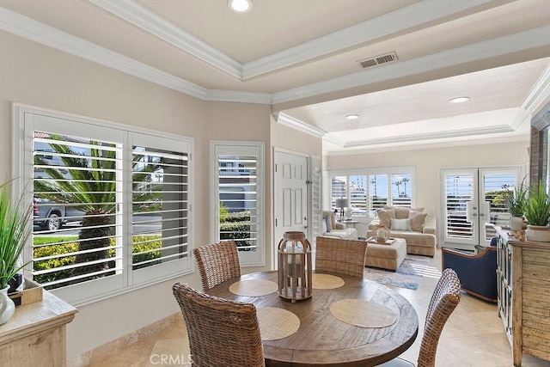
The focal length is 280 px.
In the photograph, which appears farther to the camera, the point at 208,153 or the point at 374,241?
the point at 374,241

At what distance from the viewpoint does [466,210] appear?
21.6ft

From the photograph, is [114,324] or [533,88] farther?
[533,88]

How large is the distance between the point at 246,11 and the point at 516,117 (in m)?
4.86

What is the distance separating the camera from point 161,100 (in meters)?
2.86

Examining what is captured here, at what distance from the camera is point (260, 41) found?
234 centimetres

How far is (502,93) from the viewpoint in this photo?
307 cm

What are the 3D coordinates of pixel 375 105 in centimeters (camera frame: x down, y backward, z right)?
(-96, -345, 123)

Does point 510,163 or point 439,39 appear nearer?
point 439,39

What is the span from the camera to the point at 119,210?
2510 mm

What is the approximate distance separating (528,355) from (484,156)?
5.29m

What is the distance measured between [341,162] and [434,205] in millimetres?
2718

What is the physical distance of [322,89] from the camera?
3.10 metres

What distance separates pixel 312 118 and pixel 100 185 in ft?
8.98

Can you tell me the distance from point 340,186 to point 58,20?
294 inches

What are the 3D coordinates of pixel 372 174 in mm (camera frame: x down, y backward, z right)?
(-242, -7887, 2741)

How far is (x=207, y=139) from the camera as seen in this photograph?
3.33 meters

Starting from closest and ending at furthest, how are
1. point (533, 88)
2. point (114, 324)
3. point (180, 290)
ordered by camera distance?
point (180, 290)
point (114, 324)
point (533, 88)

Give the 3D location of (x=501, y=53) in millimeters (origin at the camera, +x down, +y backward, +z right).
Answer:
(-1037, -2242, 1809)

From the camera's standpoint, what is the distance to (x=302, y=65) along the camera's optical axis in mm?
2541

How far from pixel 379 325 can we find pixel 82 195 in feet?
7.63

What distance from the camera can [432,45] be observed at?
90.4 inches

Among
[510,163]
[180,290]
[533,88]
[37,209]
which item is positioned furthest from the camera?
[510,163]
